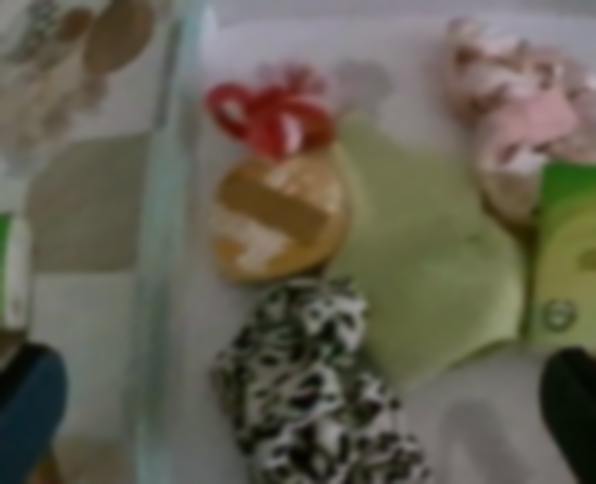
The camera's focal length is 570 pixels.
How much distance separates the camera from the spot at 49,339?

8.6 in.

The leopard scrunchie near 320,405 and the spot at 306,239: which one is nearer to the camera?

The leopard scrunchie near 320,405.

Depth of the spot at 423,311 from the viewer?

6.8 in.

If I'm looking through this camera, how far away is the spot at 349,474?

6.4 in.

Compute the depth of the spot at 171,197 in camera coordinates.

8.5 in.

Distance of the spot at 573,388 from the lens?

3.6 in.

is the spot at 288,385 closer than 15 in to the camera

Yes.

